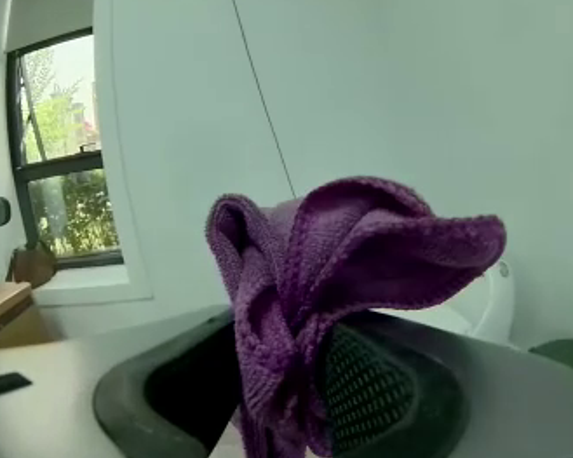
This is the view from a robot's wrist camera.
Tell me if the bunched purple cloth seen at <331, 267> is farther away than the surface at <182, 152>.
A. Yes B. No
-> B.
What's the camera depth reading for the surface at <302, 237>?
A. 9.3 cm B. 2.7 cm C. 6.1 cm D. 4.0 cm
-> A.
The surface at <75, 279> is how far from the camera?
A. 570.0 cm B. 129.0 cm C. 271.1 cm D. 1198.4 cm
-> B.
Looking at this photo, what's the depth of the surface at <323, 20>?
A. 108.0 cm B. 154.2 cm
-> A.
Give the depth of the surface at <274, 307> relative to the camera.
A. 16.8 cm B. 9.1 cm
-> B.
How far is the surface at <105, 63> from where the picture was taken?
A. 46.7 cm B. 92.5 cm
-> B.
How far from the camera would you say the surface at <307, 49> is?
A. 111.2 cm B. 25.5 cm C. 232.2 cm D. 53.2 cm
-> A.
